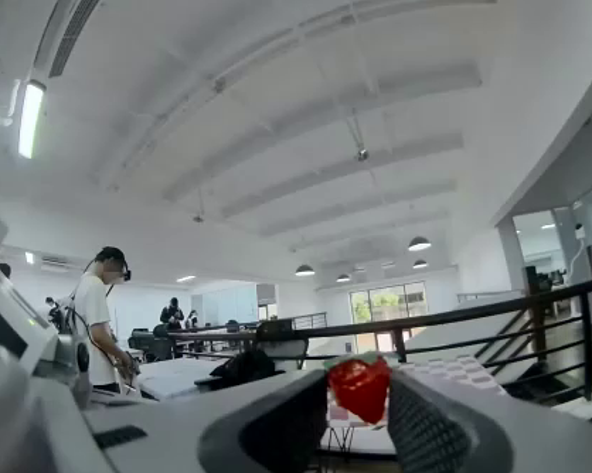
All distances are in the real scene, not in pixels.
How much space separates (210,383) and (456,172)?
5.325 metres

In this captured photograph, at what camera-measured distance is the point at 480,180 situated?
2720 millimetres

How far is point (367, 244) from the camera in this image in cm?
633.5

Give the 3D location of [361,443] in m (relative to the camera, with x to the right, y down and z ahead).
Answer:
(0.366, 1.486, 1.075)

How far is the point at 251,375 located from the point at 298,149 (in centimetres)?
329.2

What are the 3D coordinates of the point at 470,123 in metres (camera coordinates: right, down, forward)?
(2.616, -1.934, 2.492)

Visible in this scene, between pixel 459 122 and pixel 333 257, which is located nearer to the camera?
pixel 459 122

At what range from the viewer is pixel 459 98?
2207 millimetres

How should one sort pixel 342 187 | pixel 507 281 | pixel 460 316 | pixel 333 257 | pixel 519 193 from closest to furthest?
1. pixel 460 316
2. pixel 519 193
3. pixel 507 281
4. pixel 342 187
5. pixel 333 257

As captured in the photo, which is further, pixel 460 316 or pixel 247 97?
pixel 247 97

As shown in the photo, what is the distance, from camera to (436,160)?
349.7 cm

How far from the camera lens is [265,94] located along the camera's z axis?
2.497m

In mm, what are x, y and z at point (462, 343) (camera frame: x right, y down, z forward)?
(1035, 690, 984)

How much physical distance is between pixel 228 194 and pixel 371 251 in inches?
167.91

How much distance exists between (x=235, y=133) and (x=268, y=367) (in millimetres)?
3021

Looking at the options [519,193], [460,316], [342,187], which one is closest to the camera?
[460,316]

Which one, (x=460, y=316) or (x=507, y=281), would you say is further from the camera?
(x=507, y=281)

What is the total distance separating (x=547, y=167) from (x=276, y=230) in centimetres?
567.7

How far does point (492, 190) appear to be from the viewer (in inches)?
93.32

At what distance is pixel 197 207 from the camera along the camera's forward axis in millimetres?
4956

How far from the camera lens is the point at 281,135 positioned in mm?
3002

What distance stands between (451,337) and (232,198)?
4.860 meters

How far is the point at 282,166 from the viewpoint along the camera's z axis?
3976 mm
